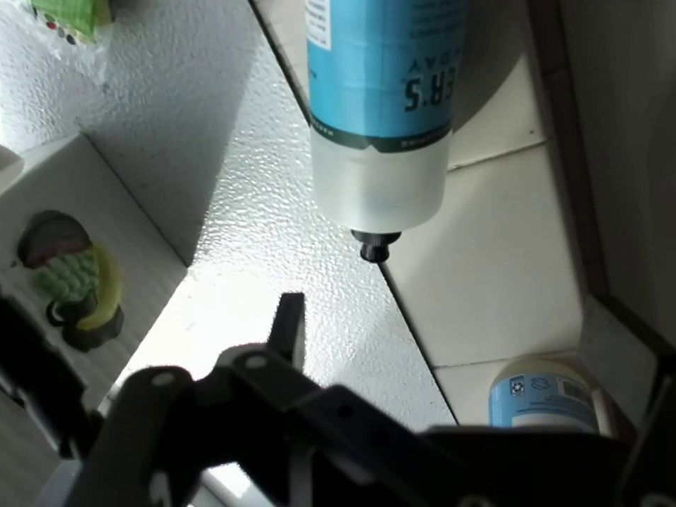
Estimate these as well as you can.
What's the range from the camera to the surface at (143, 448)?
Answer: 8.8 centimeters.
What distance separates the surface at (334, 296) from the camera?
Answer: 34.0 centimeters.
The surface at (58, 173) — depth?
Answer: 27.8 centimeters.
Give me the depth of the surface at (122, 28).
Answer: 25.4 centimeters.
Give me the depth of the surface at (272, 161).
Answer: 28.3 centimeters.
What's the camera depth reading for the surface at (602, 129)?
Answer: 32.2 centimeters.
